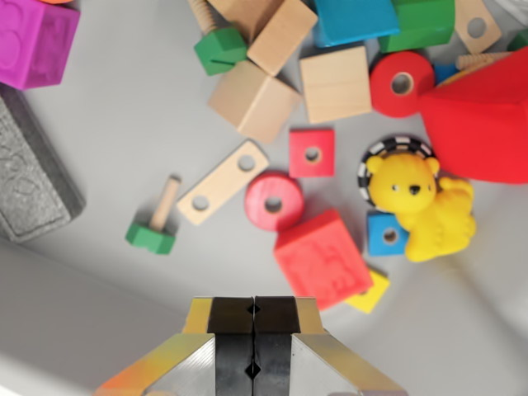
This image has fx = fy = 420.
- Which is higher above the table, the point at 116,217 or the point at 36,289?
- The point at 36,289
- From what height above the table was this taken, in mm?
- 324 millimetres
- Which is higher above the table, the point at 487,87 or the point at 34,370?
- The point at 34,370
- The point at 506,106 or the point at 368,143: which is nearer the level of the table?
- The point at 368,143
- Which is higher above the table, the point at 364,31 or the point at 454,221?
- The point at 364,31
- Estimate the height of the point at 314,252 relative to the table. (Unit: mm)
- 54 millimetres
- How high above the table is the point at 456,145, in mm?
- 37 millimetres
